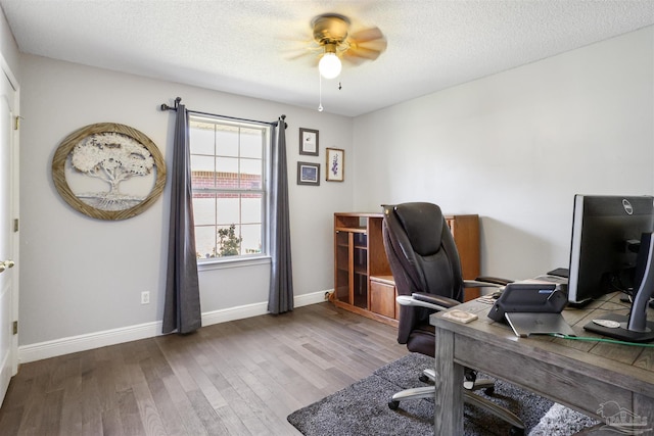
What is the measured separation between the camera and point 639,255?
3.63 ft

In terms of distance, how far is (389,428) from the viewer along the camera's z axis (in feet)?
5.82

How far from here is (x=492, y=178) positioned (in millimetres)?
3096

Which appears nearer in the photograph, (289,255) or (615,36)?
(615,36)

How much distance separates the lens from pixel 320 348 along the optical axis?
9.29 ft

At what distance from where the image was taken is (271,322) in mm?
3529

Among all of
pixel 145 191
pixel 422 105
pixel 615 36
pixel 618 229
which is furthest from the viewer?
pixel 422 105

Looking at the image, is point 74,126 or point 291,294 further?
point 291,294

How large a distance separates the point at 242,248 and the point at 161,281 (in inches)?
35.2

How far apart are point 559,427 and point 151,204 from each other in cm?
333

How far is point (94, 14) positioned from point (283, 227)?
2.38 m

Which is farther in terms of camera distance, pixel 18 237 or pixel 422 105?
pixel 422 105

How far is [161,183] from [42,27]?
53.3 inches

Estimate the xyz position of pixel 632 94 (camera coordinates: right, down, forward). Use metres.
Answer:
(2.12, -0.86, 2.30)

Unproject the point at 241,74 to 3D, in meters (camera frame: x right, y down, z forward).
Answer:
(-0.78, -1.31, 3.02)

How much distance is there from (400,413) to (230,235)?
2489 millimetres

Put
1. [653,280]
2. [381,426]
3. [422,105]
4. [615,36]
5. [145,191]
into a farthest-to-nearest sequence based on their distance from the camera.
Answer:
[422,105], [145,191], [615,36], [381,426], [653,280]

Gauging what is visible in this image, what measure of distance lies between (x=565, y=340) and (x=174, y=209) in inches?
120

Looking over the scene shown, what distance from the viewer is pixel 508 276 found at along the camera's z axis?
3000mm

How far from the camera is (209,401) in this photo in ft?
6.78

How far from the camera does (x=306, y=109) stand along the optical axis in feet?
13.5

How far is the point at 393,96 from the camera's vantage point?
12.0ft

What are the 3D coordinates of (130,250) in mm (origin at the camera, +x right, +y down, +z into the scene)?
(-1792, 298, 3021)
